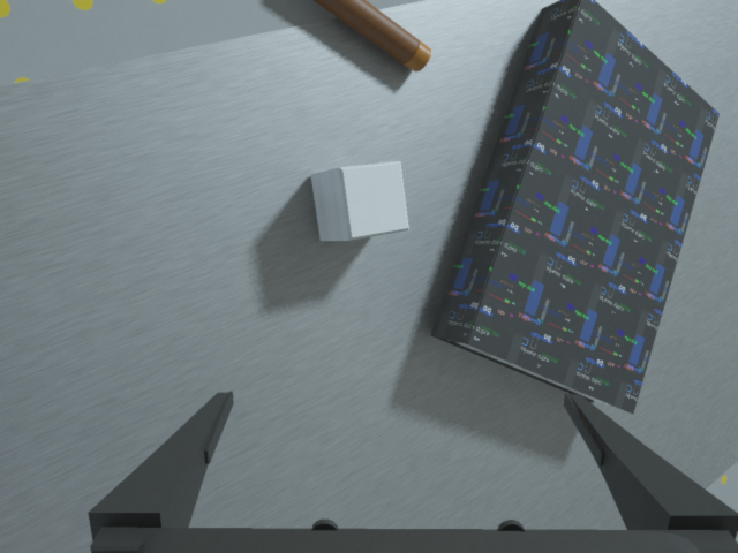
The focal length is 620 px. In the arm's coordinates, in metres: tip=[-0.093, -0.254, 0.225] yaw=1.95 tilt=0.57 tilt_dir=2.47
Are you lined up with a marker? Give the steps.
Marker: pixel (381, 31)
Where the gripper would land: (233, 329)
Gap right in the image ≈ 0.079 m
Gap up in the image ≈ 0.159 m
Image right, in the arm's axes = (cos(yaw), sin(yaw)) = (cos(1.95), sin(1.95)) = (-0.370, 0.929)
Image up, in the arm's axes = (-sin(yaw), cos(yaw)) = (-0.929, -0.370)
Move = gap right × image right + gap up × image up = 0.079 × (-0.370, 0.929) + 0.159 × (-0.929, -0.370) = (-0.177, 0.015) m
New position = tip + move = (-0.093, -0.254) + (-0.177, 0.015) = (-0.270, -0.239) m
Distance to move = √((-0.177)² + 0.015²) = 0.178 m
Lined up (within 0.02 m)? 0.178 ≥ 0.02, so no
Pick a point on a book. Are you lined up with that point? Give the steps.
Book: pixel (580, 211)
Where the gripper would land: (233, 329)
Gap right in the image ≈ 0.212 m
Gap up in the image ≈ 0.065 m
Image right, in the arm's axes = (cos(yaw), sin(yaw)) = (cos(1.95), sin(1.95)) = (-0.370, 0.929)
Image up, in the arm's axes = (-sin(yaw), cos(yaw)) = (-0.929, -0.370)
Move = gap right × image right + gap up × image up = 0.212 × (-0.370, 0.929) + 0.065 × (-0.929, -0.370) = (-0.139, 0.173) m
New position = tip + move = (-0.093, -0.254) + (-0.139, 0.173) = (-0.232, -0.081) m
Distance to move = √((-0.139)² + 0.173²) = 0.222 m
Lined up (within 0.02 m)? 0.222 ≥ 0.02, so no
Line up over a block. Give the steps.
Block: pixel (360, 202)
Where the gripper would land: (233, 329)
Gap right in the image ≈ 0.054 m
Gap up in the image ≈ 0.065 m
Image right, in the arm's axes = (cos(yaw), sin(yaw)) = (cos(1.95), sin(1.95)) = (-0.370, 0.929)
Image up, in the arm's axes = (-sin(yaw), cos(yaw)) = (-0.929, -0.370)
Move = gap right × image right + gap up × image up = 0.054 × (-0.370, 0.929) + 0.065 × (-0.929, -0.370) = (-0.080, 0.026) m
New position = tip + move = (-0.093, -0.254) + (-0.080, 0.026) = (-0.173, -0.228) m
Distance to move = √((-0.080)² + 0.026²) = 0.084 m
Lined up to begin with (within 0.02 m)? 0.084 ≥ 0.02, so no
